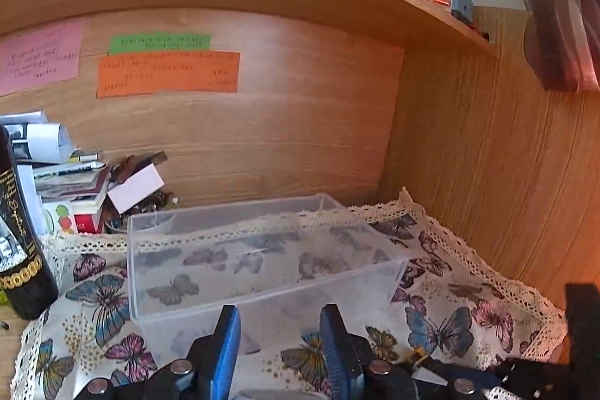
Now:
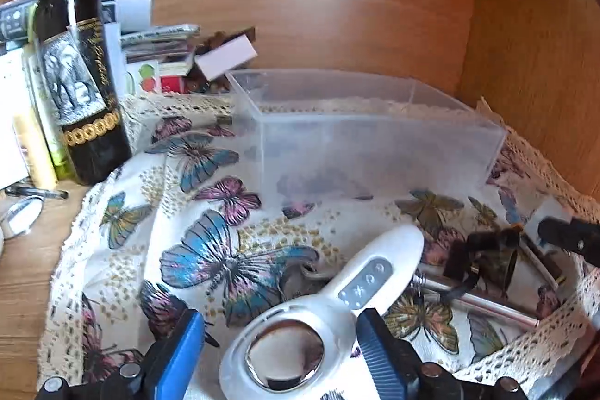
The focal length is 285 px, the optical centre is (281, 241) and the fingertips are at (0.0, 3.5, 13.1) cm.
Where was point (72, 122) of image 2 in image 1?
[1, 270]
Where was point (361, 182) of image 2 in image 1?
[252, 333]
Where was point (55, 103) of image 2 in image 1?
out of view
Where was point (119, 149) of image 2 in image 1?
[46, 286]
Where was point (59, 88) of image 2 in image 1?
out of view
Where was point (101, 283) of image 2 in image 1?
out of view
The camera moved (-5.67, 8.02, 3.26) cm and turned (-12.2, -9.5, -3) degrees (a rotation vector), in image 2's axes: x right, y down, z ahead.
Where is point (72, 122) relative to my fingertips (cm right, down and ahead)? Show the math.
Same point in image 1: (1, 270)
Lens distortion: too large to triangulate
Estimated depth ≈ 18.8 cm
Right of the camera ≈ -18.8 cm
Down from the camera ≈ -10.7 cm
From the fingertips = (right, down, depth) - fingertips = (-18.8, -10.7, 18.8) - (0.0, 3.5, 13.1) = (-18.8, -14.2, 5.7) cm
Between the fingers? no
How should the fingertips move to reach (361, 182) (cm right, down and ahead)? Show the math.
Same point in image 1: (252, 333)
Lens distortion: too large to triangulate
Estimated depth ≈ 21.3 cm
Right of the camera ≈ 6.3 cm
Down from the camera ≈ -4.6 cm
From the fingertips = (right, down, depth) - fingertips = (6.3, -4.6, 21.3) - (0.0, 3.5, 13.1) = (6.3, -8.1, 8.2) cm
Between the fingers? no
